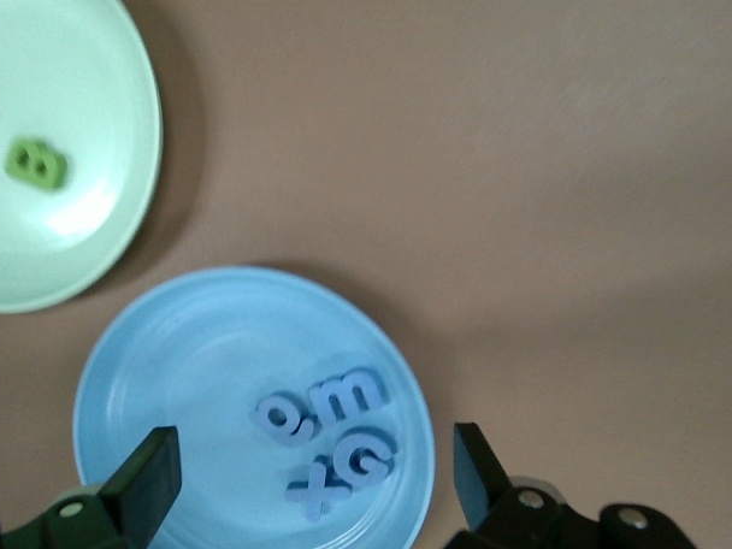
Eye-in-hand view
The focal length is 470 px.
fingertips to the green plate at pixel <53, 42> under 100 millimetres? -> no
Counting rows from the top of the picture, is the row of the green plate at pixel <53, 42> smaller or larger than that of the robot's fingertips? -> smaller
